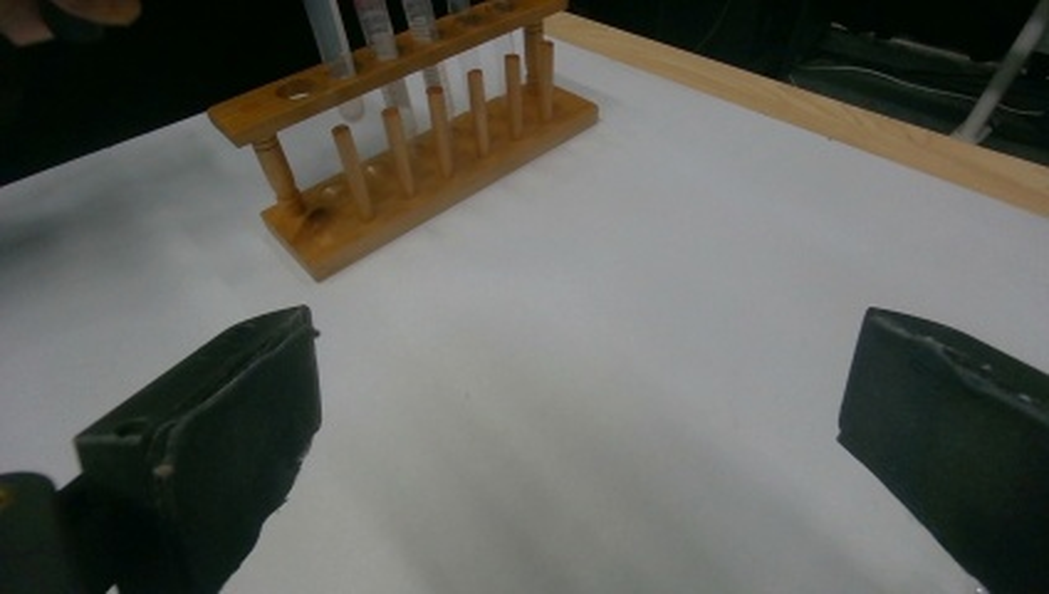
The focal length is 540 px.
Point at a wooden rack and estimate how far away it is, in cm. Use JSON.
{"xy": [332, 221], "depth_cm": 32.2}
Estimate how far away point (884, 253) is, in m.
0.30
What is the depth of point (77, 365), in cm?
27.5
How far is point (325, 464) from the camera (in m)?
0.23
